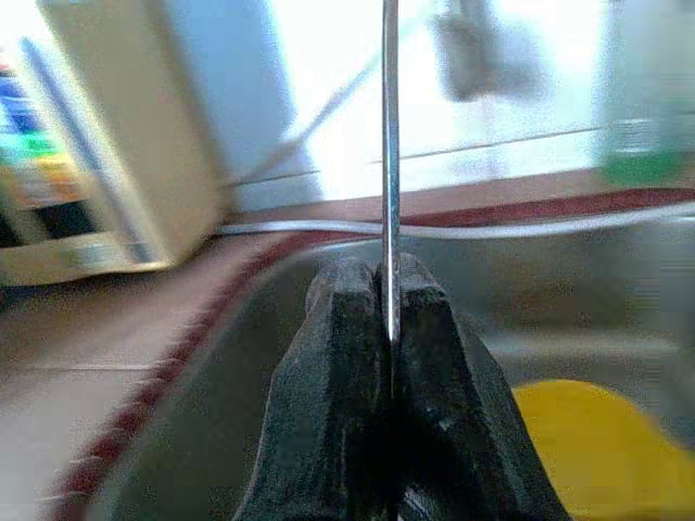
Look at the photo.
Need the farther of the surface at x=117, y=115 and the surface at x=370, y=403 from the camera. -> Looks like the surface at x=117, y=115.
Check: the surface at x=8, y=45 nearer than 60 cm to camera? -> yes
Could you check if the surface at x=544, y=49 is closer to the camera than 20 cm? -> no
What's the range from the camera to the surface at x=22, y=109? -> The camera is 32.6 cm from the surface at x=22, y=109.
I want to know how far the surface at x=685, y=351 is from the camera. -> Around 34.2 cm.
The surface at x=57, y=152 is less than 55 cm from camera, true? -> yes
